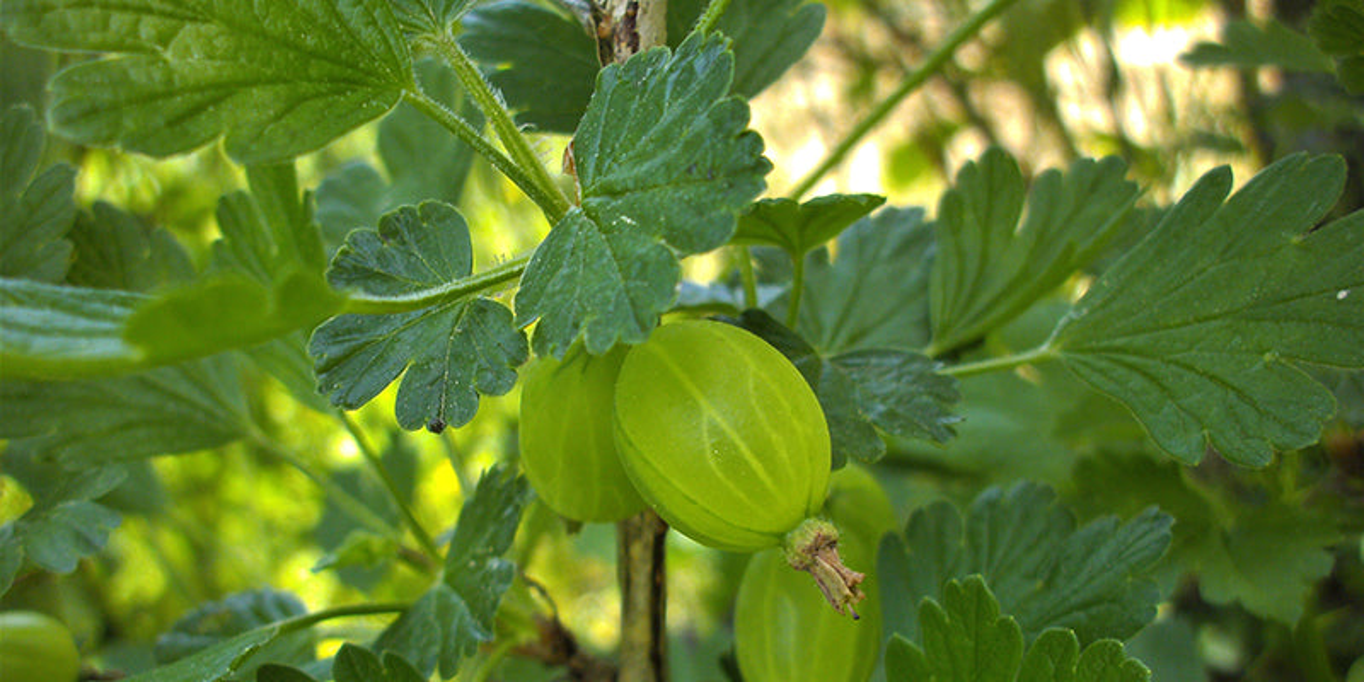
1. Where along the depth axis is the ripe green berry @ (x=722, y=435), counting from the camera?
12.1 centimetres
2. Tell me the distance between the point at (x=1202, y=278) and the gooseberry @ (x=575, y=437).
6.9 centimetres
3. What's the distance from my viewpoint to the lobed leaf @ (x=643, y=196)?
12.0 centimetres
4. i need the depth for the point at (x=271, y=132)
12.4 centimetres
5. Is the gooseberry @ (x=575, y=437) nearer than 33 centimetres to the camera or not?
yes
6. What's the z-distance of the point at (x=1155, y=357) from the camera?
15.4 centimetres
